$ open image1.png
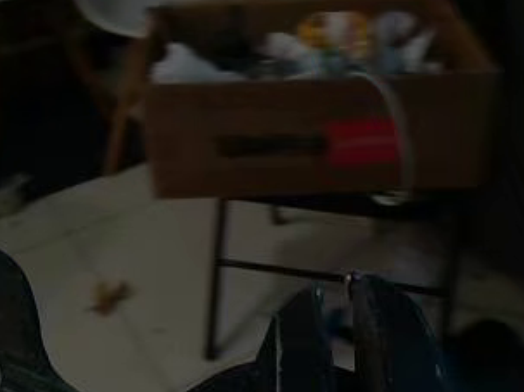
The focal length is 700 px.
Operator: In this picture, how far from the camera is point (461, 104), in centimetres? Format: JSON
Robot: {"value_cm": 83.9}
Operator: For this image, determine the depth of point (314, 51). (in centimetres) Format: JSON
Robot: {"value_cm": 88.8}
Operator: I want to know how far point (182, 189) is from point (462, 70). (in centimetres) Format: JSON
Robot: {"value_cm": 38.3}
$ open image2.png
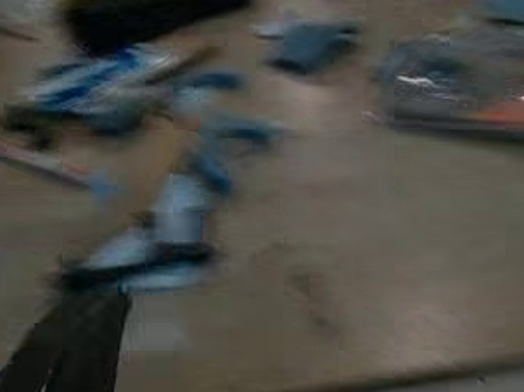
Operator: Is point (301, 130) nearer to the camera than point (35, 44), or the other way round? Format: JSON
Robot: {"value": "point (301, 130)"}
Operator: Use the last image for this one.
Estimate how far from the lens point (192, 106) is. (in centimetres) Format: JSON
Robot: {"value_cm": 49.2}
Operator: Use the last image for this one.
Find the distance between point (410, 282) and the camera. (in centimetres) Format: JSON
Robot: {"value_cm": 30.5}
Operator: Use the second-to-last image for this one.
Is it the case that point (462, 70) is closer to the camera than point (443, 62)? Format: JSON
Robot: {"value": true}
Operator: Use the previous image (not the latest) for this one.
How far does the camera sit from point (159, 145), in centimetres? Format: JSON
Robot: {"value_cm": 89.6}
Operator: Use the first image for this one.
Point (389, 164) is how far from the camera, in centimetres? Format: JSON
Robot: {"value_cm": 88.3}
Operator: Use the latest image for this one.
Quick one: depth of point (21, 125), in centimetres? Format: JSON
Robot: {"value_cm": 48.8}
